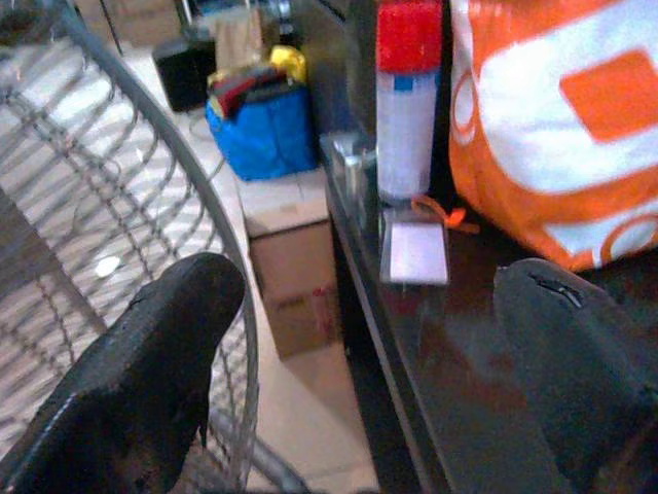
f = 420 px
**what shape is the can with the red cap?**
it's a tall cylinder.

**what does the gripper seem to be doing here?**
it seems to be moving with its jaws open near a dark surface, maybe to pick something up from it.

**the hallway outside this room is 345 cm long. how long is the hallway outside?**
345 cm

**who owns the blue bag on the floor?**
i can't tell who owns it from the photo.

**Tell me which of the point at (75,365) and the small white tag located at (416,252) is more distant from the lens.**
the small white tag located at (416,252)

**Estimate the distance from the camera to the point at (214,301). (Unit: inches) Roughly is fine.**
about 3 inches

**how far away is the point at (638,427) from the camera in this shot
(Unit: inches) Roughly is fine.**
about 2 inches

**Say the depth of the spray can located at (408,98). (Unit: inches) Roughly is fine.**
about 16 inches

